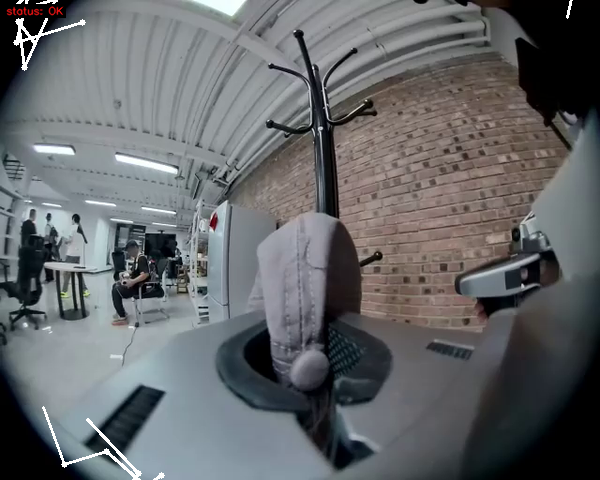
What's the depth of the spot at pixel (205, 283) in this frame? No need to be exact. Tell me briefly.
It's about 209 centimeters away.
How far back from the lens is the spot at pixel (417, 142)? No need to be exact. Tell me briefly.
Roughly 65 centimeters from the viewpoint.
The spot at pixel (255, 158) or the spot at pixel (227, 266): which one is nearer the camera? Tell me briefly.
The spot at pixel (227, 266).
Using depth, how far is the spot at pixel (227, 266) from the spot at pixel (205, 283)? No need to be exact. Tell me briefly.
I'd say 157 centimeters.
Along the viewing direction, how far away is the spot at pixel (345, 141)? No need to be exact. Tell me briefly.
Estimated at 105 centimeters.
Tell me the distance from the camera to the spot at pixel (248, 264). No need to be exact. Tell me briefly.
118 centimeters.
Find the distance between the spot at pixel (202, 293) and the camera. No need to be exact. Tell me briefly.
The spot at pixel (202, 293) sits about 229 centimeters away.
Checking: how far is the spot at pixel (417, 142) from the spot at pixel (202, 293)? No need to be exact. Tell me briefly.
Looks like 354 centimeters.
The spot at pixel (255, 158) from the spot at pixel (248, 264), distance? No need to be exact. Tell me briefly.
Straight line: 182 centimeters.
